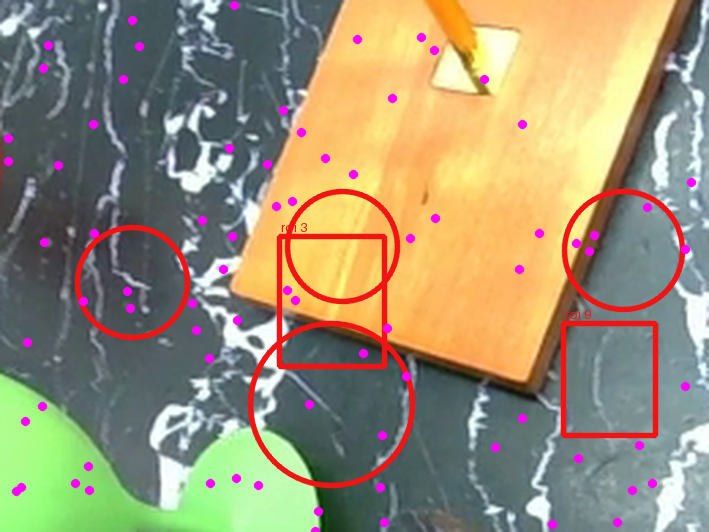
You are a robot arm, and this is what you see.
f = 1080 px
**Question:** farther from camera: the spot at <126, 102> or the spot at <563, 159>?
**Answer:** spot at <126, 102>

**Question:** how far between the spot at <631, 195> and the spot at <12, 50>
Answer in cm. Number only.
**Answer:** 30.5

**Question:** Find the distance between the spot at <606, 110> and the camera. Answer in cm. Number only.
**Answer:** 37.9

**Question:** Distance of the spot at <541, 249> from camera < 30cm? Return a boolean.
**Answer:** False

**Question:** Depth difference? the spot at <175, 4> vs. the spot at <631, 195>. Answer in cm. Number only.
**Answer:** 10.5

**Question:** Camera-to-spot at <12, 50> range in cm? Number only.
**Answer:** 52.5

